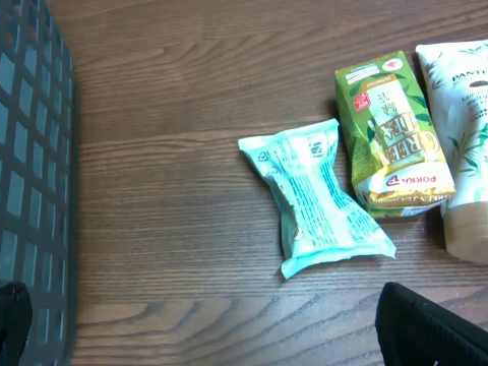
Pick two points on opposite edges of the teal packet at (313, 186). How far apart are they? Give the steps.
Real size ≈ 11.5 cm
Edges: (294, 130), (338, 259)
Size in pixels = √((338 - 294)² + (259 - 130)²) = 136 px
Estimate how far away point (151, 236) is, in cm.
29.8
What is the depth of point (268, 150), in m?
0.282
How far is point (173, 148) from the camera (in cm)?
33.2
